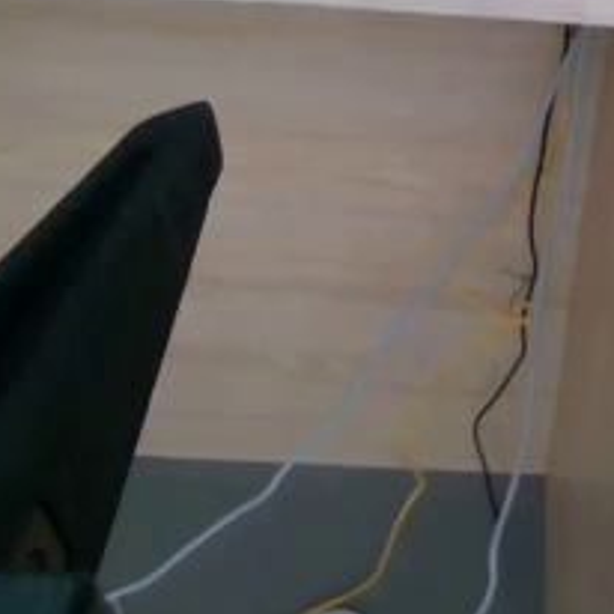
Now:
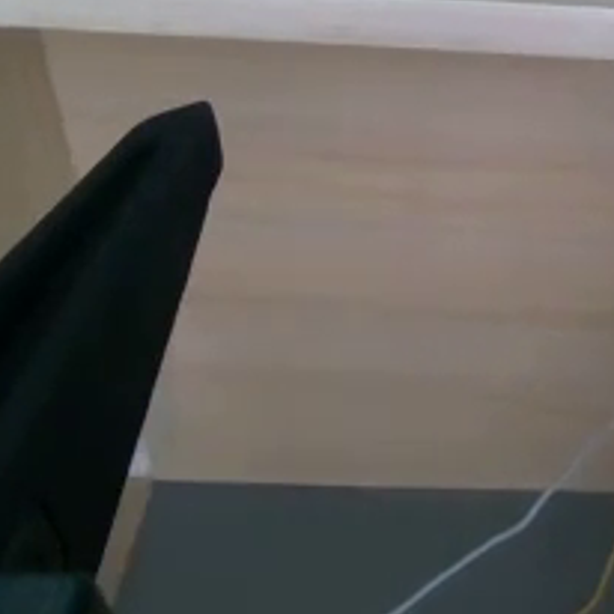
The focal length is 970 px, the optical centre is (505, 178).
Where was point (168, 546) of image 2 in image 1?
out of view
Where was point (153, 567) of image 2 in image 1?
out of view
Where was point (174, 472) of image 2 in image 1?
out of view
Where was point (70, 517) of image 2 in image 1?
on the gripper
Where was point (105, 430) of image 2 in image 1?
on the gripper
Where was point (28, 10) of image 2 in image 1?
out of view
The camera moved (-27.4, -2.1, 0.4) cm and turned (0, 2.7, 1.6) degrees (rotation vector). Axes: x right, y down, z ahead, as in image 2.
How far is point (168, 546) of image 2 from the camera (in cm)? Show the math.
In image 1: out of view, so can't triangulate
Estimated depth: about 104.5 cm
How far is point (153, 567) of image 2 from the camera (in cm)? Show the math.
In image 1: out of view, so can't triangulate
Estimated depth: about 103.0 cm
